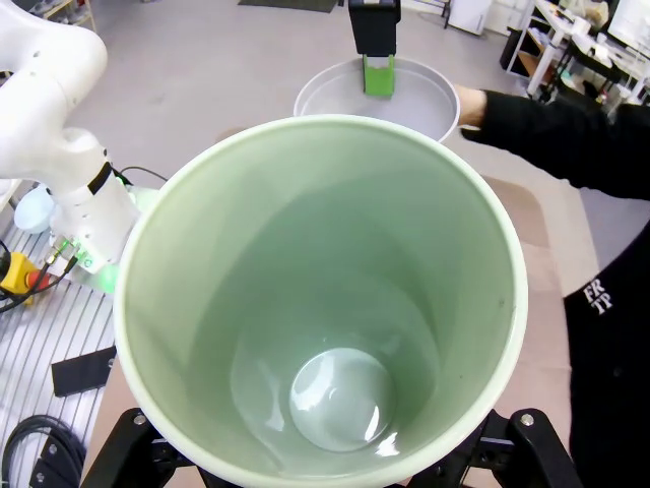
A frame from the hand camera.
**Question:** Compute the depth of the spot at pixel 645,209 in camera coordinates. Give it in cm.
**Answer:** Approx. 190.3 cm

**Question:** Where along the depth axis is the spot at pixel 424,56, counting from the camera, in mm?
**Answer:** Approx. 2498 mm

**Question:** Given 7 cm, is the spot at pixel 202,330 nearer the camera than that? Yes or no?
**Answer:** No

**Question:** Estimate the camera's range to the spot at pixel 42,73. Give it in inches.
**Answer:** Approx. 12.4 in

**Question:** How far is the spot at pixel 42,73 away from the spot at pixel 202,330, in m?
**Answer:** Approx. 0.445 m

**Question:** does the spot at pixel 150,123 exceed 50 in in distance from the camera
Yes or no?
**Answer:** Yes

